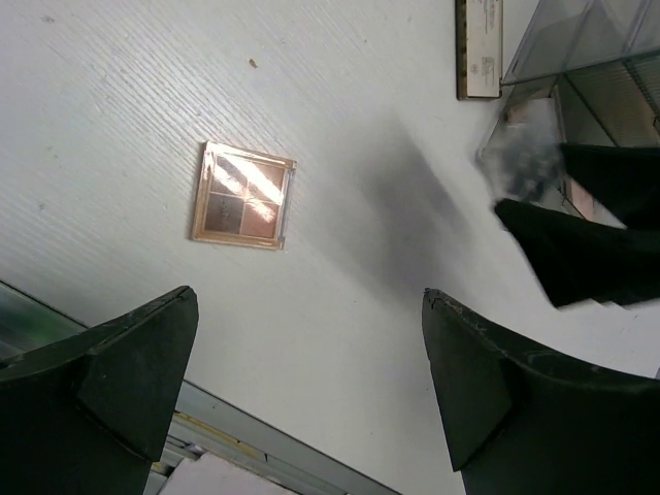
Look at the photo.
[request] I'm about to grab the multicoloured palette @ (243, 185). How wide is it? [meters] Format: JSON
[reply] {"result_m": 0.066}
